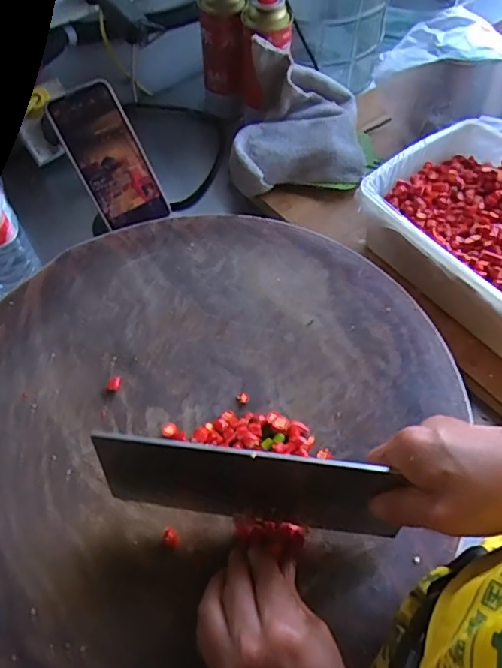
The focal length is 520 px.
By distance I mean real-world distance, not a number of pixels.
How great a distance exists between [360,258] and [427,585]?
1.021 ft

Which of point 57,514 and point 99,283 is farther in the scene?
point 99,283

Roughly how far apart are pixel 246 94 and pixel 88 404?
0.503 metres

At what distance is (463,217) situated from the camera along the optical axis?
0.559m

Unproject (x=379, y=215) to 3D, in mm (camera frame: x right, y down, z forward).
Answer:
(135, -126, 548)

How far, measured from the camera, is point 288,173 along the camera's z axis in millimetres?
656

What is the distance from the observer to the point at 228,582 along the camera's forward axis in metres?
0.347

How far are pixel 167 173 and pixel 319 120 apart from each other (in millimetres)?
284

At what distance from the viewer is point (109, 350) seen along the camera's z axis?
49.1 cm

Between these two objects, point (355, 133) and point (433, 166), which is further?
point (355, 133)

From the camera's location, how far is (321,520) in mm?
379

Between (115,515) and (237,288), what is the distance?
24.0cm

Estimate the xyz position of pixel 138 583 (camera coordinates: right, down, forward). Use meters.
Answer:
(-0.082, 0.183, 0.379)

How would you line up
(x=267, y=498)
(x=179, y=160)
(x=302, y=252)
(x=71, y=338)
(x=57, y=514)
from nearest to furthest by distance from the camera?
(x=267, y=498), (x=57, y=514), (x=71, y=338), (x=302, y=252), (x=179, y=160)

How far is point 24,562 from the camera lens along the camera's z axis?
388mm

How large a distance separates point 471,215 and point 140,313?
365 mm

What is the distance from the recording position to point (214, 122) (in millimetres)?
782

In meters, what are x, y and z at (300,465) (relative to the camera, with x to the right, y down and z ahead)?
(0.031, 0.081, 0.320)

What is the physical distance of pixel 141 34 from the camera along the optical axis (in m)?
0.587

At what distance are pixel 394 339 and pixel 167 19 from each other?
0.540m

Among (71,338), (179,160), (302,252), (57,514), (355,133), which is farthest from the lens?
(179,160)

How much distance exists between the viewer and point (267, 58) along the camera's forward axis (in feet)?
2.080

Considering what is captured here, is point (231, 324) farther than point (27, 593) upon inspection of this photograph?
Yes
